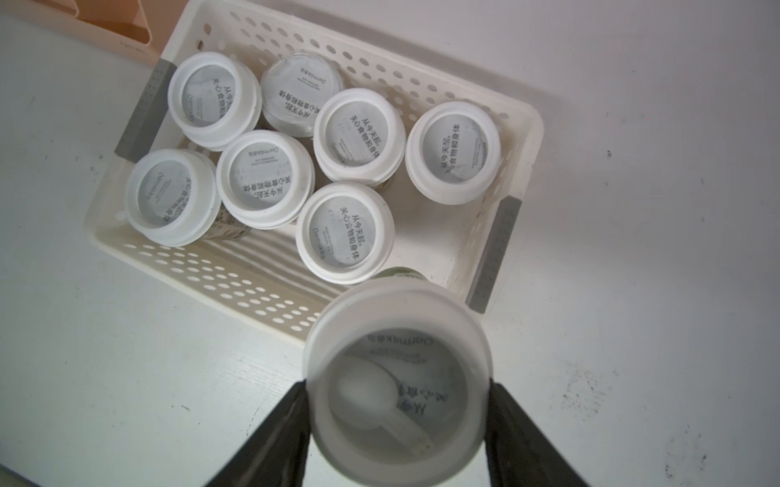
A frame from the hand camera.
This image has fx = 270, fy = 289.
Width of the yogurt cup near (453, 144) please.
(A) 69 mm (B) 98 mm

A

